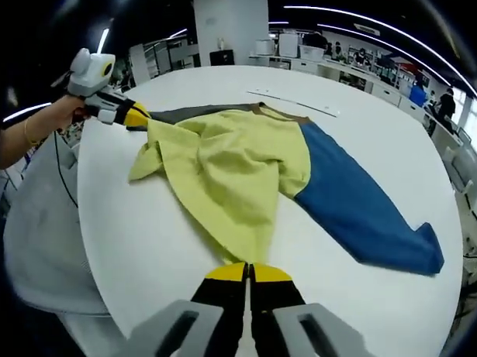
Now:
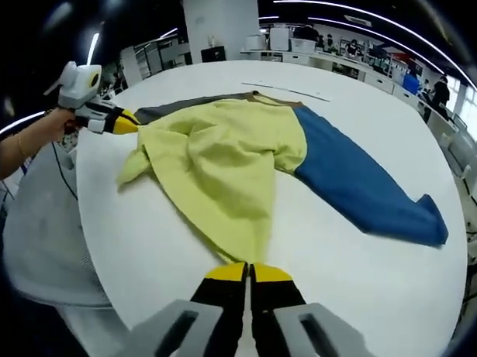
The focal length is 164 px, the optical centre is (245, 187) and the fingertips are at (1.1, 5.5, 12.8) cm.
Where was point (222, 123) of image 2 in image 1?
[230, 132]
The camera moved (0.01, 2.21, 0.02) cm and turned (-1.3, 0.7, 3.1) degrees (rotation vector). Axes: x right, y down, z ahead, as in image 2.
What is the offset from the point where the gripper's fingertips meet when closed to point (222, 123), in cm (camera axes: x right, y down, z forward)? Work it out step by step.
In image 1: (230, 132)
Lens distortion: too large to triangulate
Depth by eye ~ 23.9 cm
Right of the camera ~ -3.4 cm
Down from the camera ~ -9.9 cm
Offset = (right, down, depth) - fingertips = (-3.4, -9.9, 23.9) - (1.1, 5.5, 12.8) = (-4.5, -15.4, 11.1) cm
Between the fingers? no
